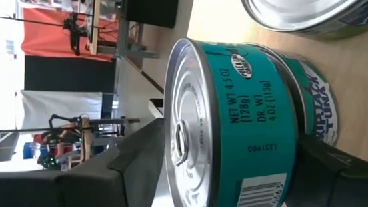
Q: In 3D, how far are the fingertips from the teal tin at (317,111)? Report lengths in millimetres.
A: Distance is 48 millimeters.
